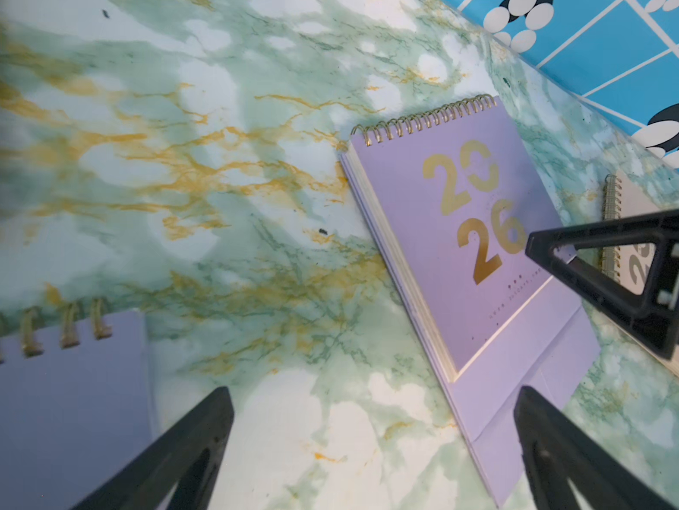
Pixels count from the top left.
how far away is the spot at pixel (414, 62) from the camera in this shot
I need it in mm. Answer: Depth: 206 millimeters.
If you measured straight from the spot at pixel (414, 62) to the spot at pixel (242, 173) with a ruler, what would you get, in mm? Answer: I get 154 millimeters.
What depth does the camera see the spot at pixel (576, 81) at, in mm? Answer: It's roughly 319 millimeters from the lens.
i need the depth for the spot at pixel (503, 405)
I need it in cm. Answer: Roughly 18.4 centimeters.
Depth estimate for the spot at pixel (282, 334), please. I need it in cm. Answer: Somewhere near 14.4 centimeters.
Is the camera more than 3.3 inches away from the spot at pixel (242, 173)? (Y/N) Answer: Y
